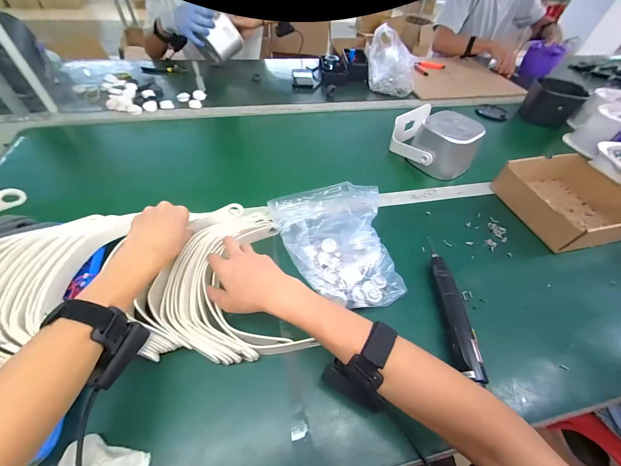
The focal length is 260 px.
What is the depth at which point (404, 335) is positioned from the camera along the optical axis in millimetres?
400

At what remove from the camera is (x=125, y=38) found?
1.624 metres

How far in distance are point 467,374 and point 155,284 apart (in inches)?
17.53

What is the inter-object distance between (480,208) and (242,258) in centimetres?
51.5

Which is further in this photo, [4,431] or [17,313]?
[17,313]

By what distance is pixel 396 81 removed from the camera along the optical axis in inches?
35.52

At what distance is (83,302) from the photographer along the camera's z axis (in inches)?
10.15

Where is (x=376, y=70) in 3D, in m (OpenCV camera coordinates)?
(0.228, -0.556, 0.908)

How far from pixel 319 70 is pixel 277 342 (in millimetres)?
1000

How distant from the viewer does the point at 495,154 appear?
0.984 meters

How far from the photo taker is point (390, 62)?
894mm

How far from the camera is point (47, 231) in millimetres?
398

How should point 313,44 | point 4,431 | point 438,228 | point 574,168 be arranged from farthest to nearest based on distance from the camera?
point 313,44 > point 574,168 > point 438,228 > point 4,431

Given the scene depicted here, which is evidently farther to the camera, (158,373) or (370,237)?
(370,237)

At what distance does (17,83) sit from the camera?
26.53 inches

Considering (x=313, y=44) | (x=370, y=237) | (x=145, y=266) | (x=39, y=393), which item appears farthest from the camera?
(x=313, y=44)

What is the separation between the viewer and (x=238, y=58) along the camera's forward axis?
3.359ft

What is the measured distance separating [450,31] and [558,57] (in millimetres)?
422

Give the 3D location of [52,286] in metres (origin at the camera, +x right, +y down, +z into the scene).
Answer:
(-0.350, 0.073, 0.359)

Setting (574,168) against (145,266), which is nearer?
(145,266)

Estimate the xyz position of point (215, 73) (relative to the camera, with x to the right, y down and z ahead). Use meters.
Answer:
(-0.351, -0.586, 0.971)

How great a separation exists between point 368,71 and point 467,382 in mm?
959

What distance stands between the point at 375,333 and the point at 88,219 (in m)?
0.459
